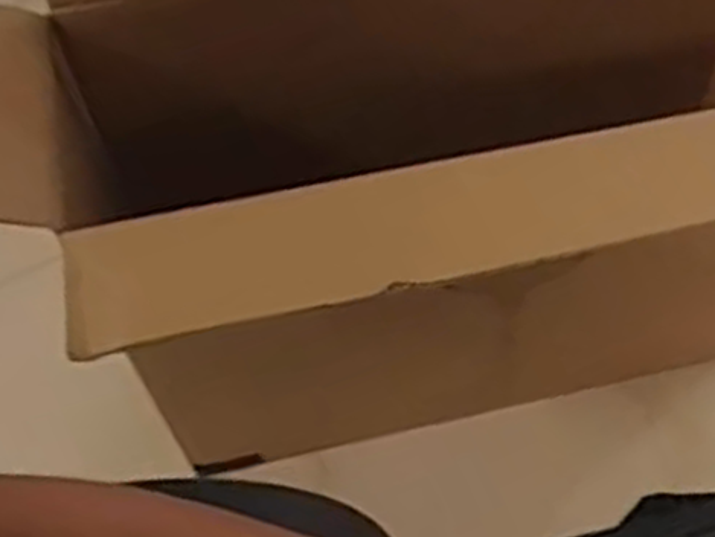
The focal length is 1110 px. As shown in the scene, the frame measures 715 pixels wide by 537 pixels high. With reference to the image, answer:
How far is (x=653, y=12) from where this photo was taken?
1.027 metres

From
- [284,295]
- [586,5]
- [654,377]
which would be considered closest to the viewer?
[284,295]

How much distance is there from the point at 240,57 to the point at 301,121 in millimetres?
120

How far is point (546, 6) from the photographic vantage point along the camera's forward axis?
102.9cm

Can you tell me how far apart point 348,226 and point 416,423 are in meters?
0.515

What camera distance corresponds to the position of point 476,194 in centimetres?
76.6

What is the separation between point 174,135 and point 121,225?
37.1 cm

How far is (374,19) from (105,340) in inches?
17.62

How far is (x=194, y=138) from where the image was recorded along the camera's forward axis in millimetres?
1152

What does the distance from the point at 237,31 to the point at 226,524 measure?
2.124ft

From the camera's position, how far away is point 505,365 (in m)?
1.142

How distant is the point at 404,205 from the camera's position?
2.511 ft

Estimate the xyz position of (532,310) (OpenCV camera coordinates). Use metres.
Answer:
(0.167, 0.040, 1.050)

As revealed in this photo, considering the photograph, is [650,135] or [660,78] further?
[660,78]

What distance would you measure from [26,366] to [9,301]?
86 millimetres

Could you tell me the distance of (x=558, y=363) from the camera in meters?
1.169

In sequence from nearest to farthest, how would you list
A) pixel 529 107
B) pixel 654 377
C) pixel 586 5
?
pixel 586 5
pixel 529 107
pixel 654 377

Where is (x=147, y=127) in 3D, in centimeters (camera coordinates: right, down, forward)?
(-20.7, -14.2, 114.5)

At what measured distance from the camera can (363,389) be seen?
1124 millimetres

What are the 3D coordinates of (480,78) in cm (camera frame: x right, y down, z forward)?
(12.4, -19.2, 110.9)

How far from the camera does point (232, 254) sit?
754 mm

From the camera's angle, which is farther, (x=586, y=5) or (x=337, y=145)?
(x=337, y=145)

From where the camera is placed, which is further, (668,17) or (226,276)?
(668,17)
